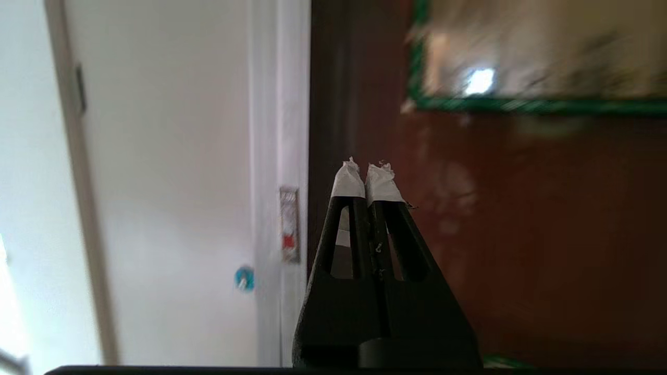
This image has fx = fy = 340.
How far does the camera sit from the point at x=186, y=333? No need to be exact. 34 in
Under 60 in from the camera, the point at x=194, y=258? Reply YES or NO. YES
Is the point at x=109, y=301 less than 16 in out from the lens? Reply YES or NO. NO
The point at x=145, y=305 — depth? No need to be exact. 36 in
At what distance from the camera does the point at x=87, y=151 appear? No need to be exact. 35 in
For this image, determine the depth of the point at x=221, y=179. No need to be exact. 28 in
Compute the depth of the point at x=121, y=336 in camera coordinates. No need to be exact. 40 in
